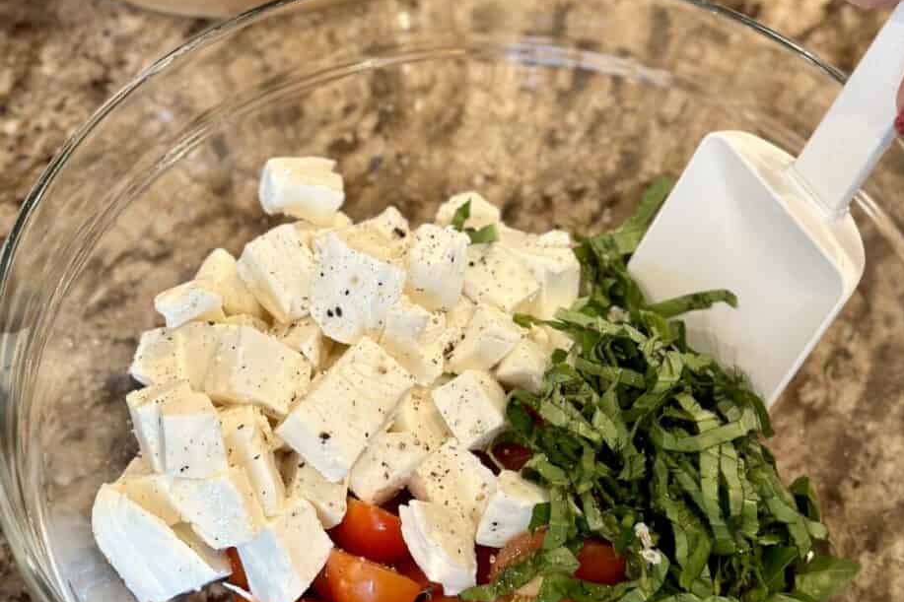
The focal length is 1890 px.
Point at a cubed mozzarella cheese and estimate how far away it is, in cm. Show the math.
Location: (345, 409)
Opposite edges: (305, 459), (389, 357)
Size in the image = sqrt((389 - 305)^2 + (459 - 357)^2) = 132 px
Real size ≈ 3.7 cm
Distance from the camera = focal length * real size / size in the image = 1890 * 3.7 / 132 = 53.0 cm
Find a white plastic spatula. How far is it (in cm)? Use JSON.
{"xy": [782, 218], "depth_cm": 54.5}
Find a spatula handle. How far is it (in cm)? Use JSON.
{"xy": [869, 103], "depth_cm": 51.3}
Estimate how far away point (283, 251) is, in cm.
55.2
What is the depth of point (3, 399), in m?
0.515
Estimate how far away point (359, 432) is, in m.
0.531
